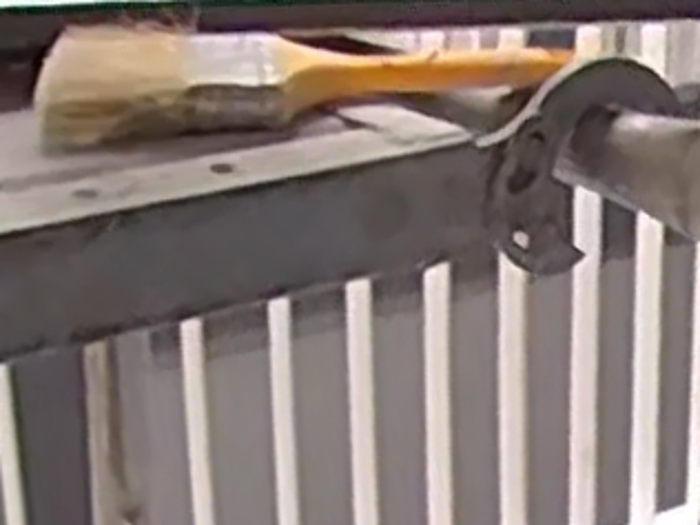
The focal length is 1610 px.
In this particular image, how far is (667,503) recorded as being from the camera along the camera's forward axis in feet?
6.466

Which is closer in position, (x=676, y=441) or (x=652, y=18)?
(x=652, y=18)

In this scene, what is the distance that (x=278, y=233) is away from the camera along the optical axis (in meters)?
0.543

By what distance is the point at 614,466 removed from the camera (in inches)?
76.79

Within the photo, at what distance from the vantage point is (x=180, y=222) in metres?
0.528

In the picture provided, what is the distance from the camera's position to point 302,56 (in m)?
0.628

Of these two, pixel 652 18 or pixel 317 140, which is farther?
pixel 652 18

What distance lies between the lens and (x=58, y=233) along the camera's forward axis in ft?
1.673

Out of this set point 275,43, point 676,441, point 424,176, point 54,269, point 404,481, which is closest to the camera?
point 54,269

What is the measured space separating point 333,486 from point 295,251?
48.37 inches

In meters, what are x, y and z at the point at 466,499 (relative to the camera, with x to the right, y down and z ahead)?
(0.134, 0.273, 1.854)

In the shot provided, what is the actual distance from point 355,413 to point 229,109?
1180 mm

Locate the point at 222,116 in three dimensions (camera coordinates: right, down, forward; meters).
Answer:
(-0.047, -0.054, 0.599)

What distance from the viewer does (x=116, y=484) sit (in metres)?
1.080

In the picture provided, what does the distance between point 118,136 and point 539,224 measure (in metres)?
0.159

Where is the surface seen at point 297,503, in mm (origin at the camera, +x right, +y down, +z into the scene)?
(-54, 256, 1720)

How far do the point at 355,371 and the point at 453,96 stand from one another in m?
1.108

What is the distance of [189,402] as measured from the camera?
1.562 m

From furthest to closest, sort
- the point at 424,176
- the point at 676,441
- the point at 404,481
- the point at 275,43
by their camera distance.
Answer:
the point at 676,441 > the point at 404,481 > the point at 275,43 > the point at 424,176

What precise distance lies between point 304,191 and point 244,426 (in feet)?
3.661

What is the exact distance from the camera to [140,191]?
21.23 inches

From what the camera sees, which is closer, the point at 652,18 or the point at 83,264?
the point at 83,264

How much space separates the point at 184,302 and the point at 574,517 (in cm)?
145.0
